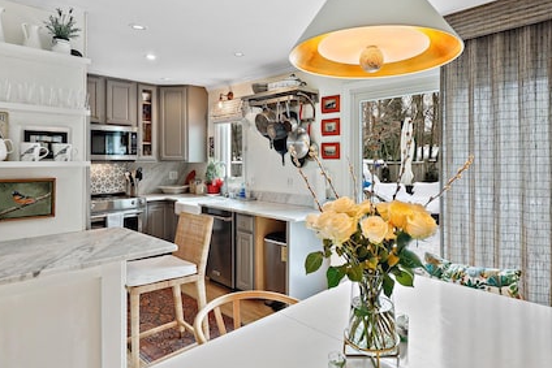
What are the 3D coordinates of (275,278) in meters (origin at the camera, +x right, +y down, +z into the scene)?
(0.01, 0.88, 3.54)

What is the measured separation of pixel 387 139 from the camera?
3310 mm

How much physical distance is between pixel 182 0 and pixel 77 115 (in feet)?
3.22

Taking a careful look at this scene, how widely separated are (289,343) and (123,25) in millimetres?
2678

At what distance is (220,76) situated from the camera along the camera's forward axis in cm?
453

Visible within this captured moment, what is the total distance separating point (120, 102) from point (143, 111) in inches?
14.4

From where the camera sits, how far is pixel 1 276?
1.63 metres

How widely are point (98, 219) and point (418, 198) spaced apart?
334 centimetres

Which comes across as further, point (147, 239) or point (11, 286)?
point (147, 239)

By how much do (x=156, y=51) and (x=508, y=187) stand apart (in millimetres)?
3156

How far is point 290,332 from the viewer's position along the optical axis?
1.32 metres

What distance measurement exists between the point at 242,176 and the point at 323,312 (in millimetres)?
3411

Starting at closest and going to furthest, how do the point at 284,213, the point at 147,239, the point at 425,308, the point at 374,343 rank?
the point at 374,343 → the point at 425,308 → the point at 147,239 → the point at 284,213

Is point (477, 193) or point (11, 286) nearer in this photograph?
point (11, 286)

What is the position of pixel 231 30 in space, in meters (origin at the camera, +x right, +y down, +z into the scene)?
(-0.35, -1.22, 2.94)

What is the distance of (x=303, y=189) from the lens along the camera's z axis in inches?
157

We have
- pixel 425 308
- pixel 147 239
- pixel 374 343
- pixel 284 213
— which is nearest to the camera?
pixel 374 343

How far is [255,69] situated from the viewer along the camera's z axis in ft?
13.7

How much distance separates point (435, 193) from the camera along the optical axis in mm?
2896

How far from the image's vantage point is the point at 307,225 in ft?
3.54

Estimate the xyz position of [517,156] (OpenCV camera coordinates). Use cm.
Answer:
(155, -18, 232)

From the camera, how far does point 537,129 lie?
223 cm

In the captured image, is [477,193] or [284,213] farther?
[284,213]
